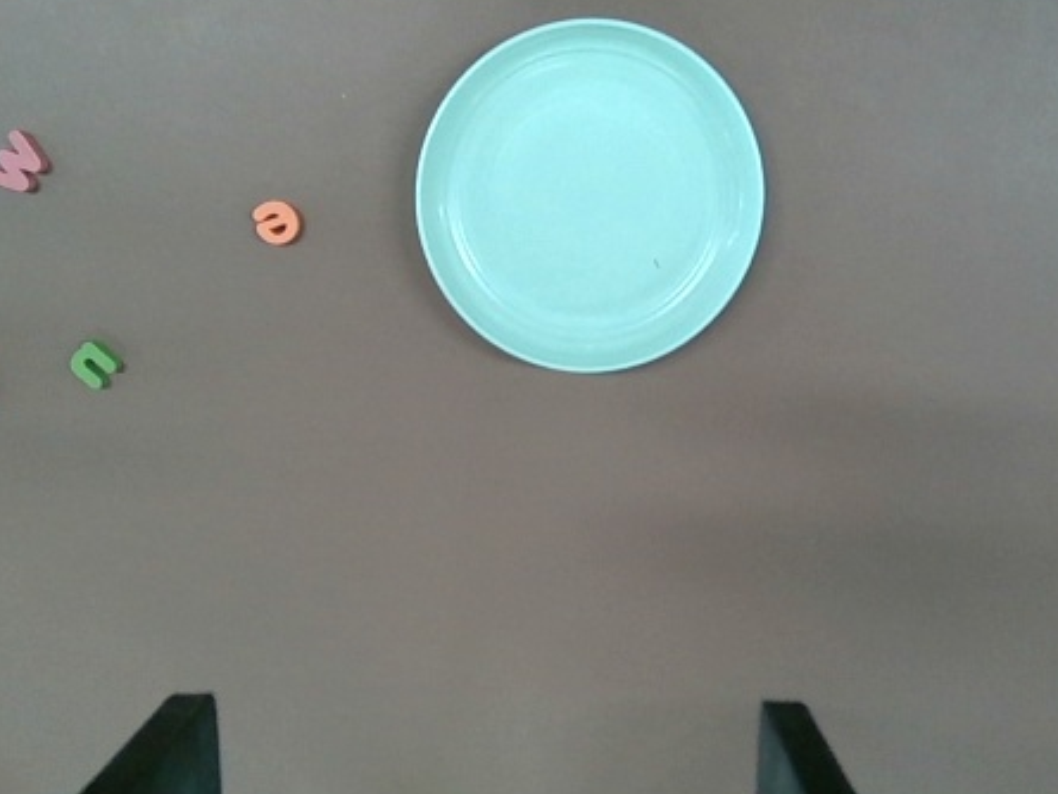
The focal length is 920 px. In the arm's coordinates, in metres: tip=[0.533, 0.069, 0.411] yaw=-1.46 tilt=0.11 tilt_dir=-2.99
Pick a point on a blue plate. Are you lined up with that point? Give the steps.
Blue plate: at (590, 162)
Spot straight below the gripper: (529, 337)
Error right in the picture ≈ 0.036 m
Error up in the picture ≈ 0.102 m
Picture right, in the arm's axes = (cos(yaw), sin(yaw)) = (cos(-1.46), sin(-1.46)) = (0.111, -0.994)
Picture up, in the arm's axes = (-sin(yaw), cos(yaw)) = (0.994, 0.111)
Move = error right * picture right + error up * picture up = 0.036 * (0.111, -0.994) + 0.102 * (0.994, 0.111) = (0.105, -0.024) m
Target = tip + move = (0.533, 0.069) + (0.105, -0.024) = (0.638, 0.045) m
Distance to move = sqrt(0.105^2 + (-0.024)^2) = 0.108 m
Lined up (within 0.02 m)? 0.108 >= 0.02, so no
